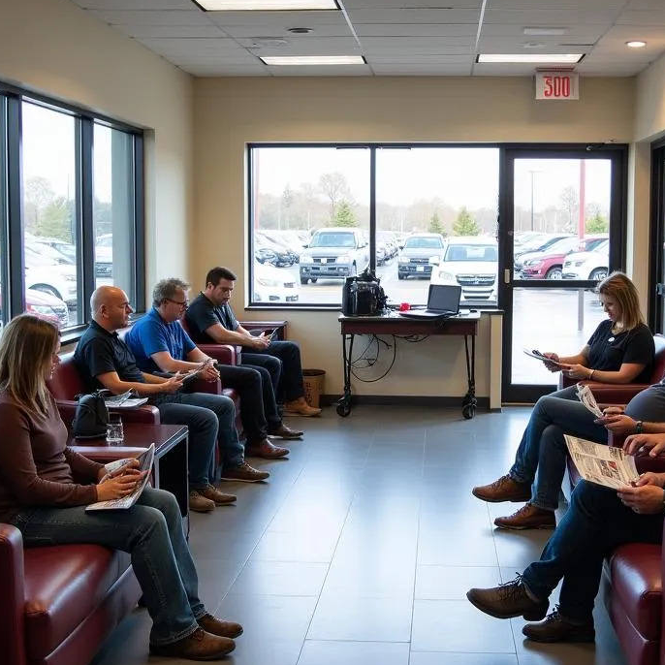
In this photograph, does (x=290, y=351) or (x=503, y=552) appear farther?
(x=290, y=351)

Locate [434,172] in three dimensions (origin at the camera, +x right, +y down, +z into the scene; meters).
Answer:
(0.87, -1.37, 8.24)

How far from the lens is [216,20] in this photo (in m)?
5.92

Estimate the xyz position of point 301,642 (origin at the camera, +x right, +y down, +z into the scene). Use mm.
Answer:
(-107, 1095, 3436)

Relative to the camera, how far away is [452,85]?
26.0ft

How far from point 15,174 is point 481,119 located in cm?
411

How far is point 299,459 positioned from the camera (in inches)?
245

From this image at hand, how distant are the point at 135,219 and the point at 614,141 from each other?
3841 mm

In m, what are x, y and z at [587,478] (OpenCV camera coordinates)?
(0.82, 0.47, 3.09)

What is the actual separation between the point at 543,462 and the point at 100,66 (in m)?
3.59

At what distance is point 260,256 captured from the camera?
8.49 metres

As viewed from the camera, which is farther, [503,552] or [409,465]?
[409,465]

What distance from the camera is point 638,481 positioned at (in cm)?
319

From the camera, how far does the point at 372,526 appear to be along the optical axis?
476 cm

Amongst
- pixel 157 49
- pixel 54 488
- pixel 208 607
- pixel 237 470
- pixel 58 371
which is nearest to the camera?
pixel 54 488

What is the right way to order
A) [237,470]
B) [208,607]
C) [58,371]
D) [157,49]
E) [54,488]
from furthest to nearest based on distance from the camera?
[157,49], [237,470], [58,371], [208,607], [54,488]

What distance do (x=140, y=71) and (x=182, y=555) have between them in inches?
169

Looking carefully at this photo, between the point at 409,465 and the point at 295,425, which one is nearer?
the point at 409,465

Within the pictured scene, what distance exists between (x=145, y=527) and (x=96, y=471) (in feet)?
1.43

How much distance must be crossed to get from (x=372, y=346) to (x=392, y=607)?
4.60 metres

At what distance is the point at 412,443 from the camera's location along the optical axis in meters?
6.71

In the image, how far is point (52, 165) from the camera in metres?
5.75

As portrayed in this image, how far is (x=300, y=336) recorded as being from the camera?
8323 mm
